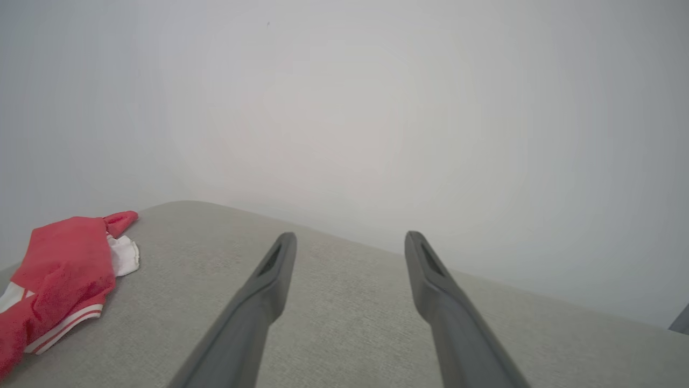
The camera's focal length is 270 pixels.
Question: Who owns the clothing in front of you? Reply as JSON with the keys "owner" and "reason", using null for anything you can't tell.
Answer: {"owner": null, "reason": "The photo doesn't show who the clothing belongs to, so I can't tell."}

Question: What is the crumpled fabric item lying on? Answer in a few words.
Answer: A plain grey surface

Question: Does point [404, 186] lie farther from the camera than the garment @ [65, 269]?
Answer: Yes

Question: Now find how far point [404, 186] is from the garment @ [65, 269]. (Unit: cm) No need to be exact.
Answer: About 48 cm

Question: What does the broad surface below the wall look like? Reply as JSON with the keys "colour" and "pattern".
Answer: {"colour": "grey", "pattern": "plain"}

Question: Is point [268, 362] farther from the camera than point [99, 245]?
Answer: No

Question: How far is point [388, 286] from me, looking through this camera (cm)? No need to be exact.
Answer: About 34 cm

